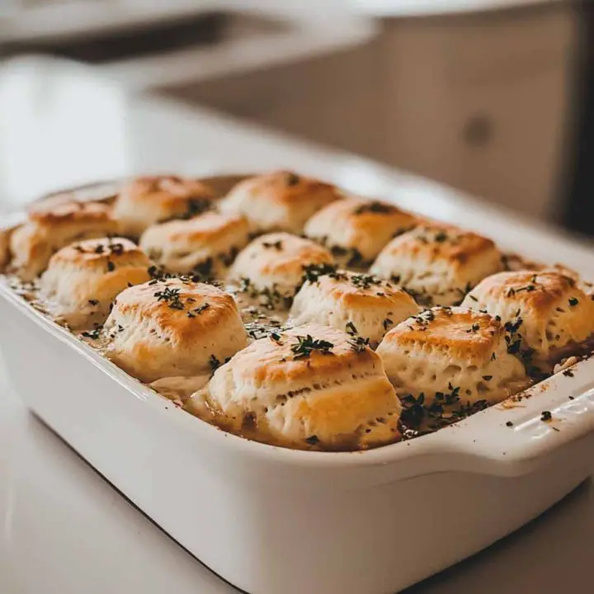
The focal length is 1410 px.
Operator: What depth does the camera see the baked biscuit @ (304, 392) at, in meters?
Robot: 0.451 m
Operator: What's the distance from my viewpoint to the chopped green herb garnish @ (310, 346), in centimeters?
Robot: 46.7 cm
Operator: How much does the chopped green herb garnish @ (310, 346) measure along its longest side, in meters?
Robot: 0.014 m
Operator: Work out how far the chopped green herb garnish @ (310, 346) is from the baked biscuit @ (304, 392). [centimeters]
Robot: 2.2 cm
